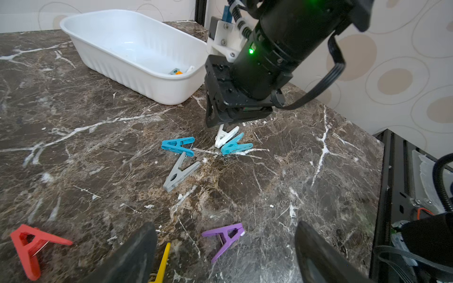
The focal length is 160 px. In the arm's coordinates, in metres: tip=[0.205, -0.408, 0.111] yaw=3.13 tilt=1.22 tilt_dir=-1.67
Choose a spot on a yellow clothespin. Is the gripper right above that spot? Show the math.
Yellow clothespin: at (167, 252)
Spot straight below the gripper: (202, 259)
Error right in the picture ≈ -0.036 m
Error up in the picture ≈ 0.002 m
Picture right, in the arm's axes = (cos(yaw), sin(yaw)) = (cos(3.13), sin(3.13)) = (-1.000, 0.012)
Picture up, in the arm's axes = (-sin(yaw), cos(yaw)) = (-0.012, -1.000)
Move = error right × picture right + error up × picture up = -0.036 × (-1.000, 0.012) + 0.002 × (-0.012, -1.000) = (0.036, -0.002) m
Goal = tip + move = (0.205, -0.408) + (0.036, -0.002) = (0.241, -0.410) m
Distance to move = √(0.036² + (-0.002)²) = 0.036 m
Lined up (within 0.02 m)? 0.036 ≥ 0.02, so no
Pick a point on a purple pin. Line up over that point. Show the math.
Purple pin: at (222, 231)
Spot straight below the gripper: (202, 259)
Error right in the picture ≈ 0.020 m
Error up in the picture ≈ 0.023 m
Picture right, in the arm's axes = (cos(yaw), sin(yaw)) = (cos(3.13), sin(3.13)) = (-1.000, 0.012)
Picture up, in the arm's axes = (-sin(yaw), cos(yaw)) = (-0.012, -1.000)
Move = error right × picture right + error up × picture up = 0.020 × (-1.000, 0.012) + 0.023 × (-0.012, -1.000) = (-0.020, -0.023) m
Goal = tip + move = (0.205, -0.408) + (-0.020, -0.023) = (0.185, -0.431) m
Distance to move = √((-0.020)² + (-0.023)²) = 0.030 m
Already lined up (within 0.02 m)? 0.030 ≥ 0.02, so no
